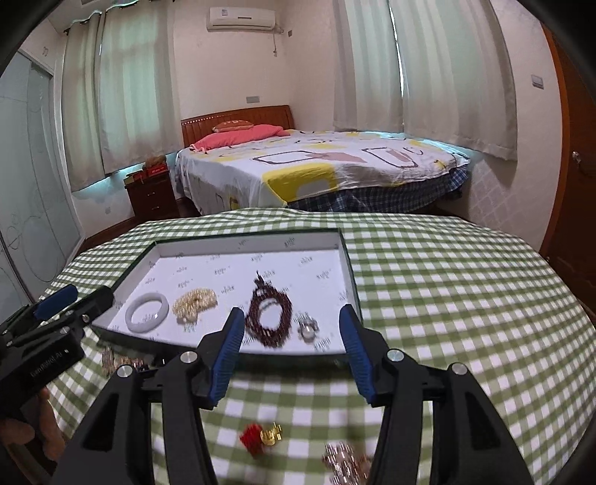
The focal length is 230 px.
Prompt: Check whether point (266, 178) lies at a greater depth than point (287, 90).
Response: Nope

Prompt: Check whether point (110, 327) lies at a greater depth than point (276, 78).
Response: Nope

Prompt: Check whether point (264, 342) lies at a greater depth than point (394, 275).
Response: Nope

